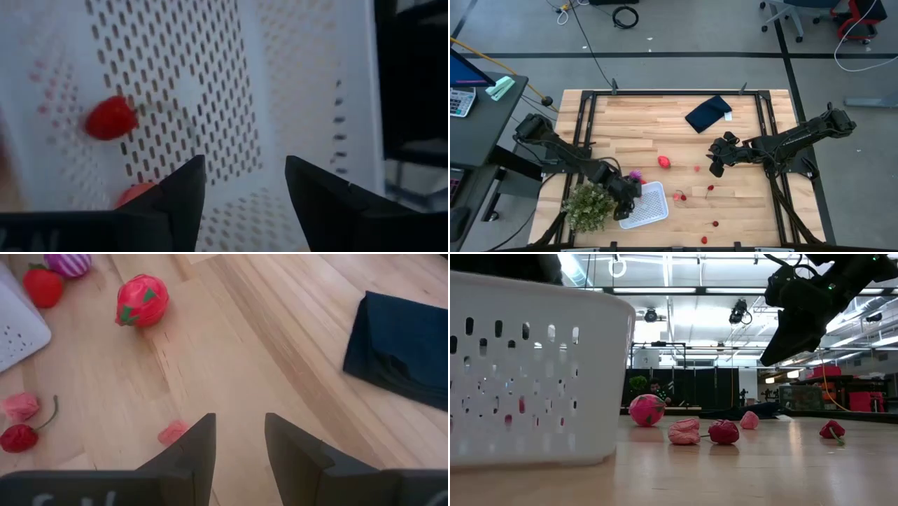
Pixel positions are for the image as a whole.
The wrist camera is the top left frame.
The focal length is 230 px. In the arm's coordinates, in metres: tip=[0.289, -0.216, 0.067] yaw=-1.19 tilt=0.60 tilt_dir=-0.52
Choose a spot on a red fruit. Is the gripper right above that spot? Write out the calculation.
Red fruit: at (109, 117)
Where the gripper would land: (195, 154)
Error right in the picture ~ -0.058 m
Error up in the picture ~ 0.027 m
Picture right, in the arm's axes = (cos(yaw), sin(yaw)) = (cos(-1.19), sin(-1.19)) = (0.372, -0.928)
Picture up, in the arm's axes = (-sin(yaw), cos(yaw)) = (0.928, 0.372)
Move = error right * picture right + error up * picture up = -0.058 * (0.372, -0.928) + 0.027 * (0.928, 0.372) = (0.003, 0.064) m
Goal = tip + move = (0.289, -0.216) + (0.003, 0.064) = (0.292, -0.152) m
Distance to move = sqrt(0.003**2 + 0.064**2) = 0.064 m
Lined up (within 0.02 m)? 0.064 >= 0.02, so no
